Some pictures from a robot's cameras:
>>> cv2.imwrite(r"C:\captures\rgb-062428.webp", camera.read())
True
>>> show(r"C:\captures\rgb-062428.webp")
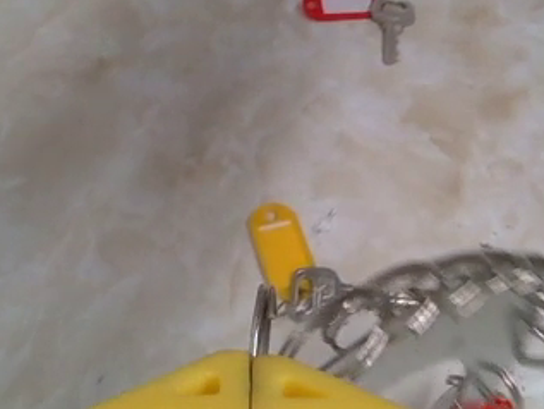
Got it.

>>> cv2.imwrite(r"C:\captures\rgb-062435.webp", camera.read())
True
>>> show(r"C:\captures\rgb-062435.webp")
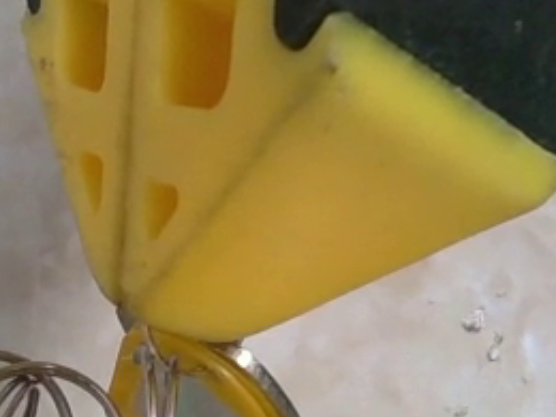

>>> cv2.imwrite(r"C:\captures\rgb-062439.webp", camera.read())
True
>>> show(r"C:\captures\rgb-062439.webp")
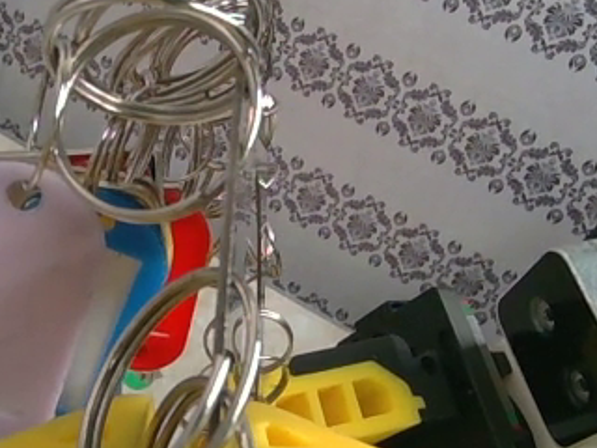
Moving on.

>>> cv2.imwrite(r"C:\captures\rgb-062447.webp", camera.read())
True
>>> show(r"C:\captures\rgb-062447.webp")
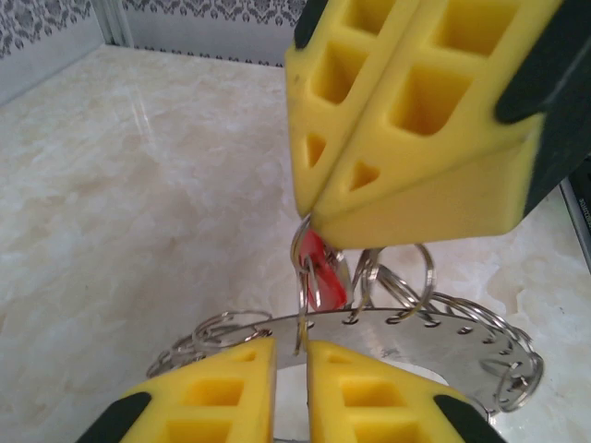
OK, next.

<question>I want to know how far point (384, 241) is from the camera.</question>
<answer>About 72 millimetres</answer>
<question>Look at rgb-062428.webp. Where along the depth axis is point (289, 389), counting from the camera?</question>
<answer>About 84 millimetres</answer>
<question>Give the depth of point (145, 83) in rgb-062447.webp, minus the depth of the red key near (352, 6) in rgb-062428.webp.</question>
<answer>156 millimetres</answer>
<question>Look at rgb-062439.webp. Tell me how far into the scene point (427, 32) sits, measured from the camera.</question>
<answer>About 693 millimetres</answer>
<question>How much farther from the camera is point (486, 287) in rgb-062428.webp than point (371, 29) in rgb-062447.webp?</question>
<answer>218 millimetres</answer>
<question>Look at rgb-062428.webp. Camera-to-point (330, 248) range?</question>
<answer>About 299 millimetres</answer>
